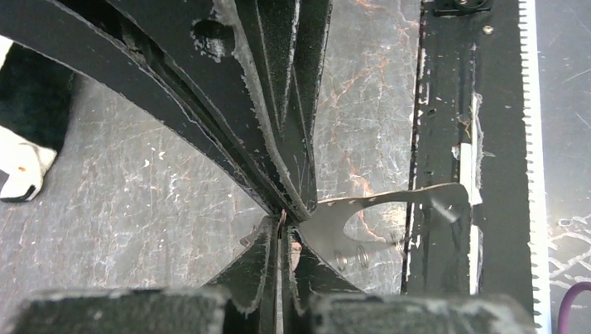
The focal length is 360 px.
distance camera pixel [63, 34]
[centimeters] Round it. 7 cm.
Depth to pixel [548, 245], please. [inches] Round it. 14 in.
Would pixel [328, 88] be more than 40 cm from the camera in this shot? Yes.
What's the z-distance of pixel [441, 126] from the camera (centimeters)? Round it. 42 cm.
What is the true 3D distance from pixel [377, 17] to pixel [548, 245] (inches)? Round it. 14 in.
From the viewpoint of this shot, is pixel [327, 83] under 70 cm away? Yes.
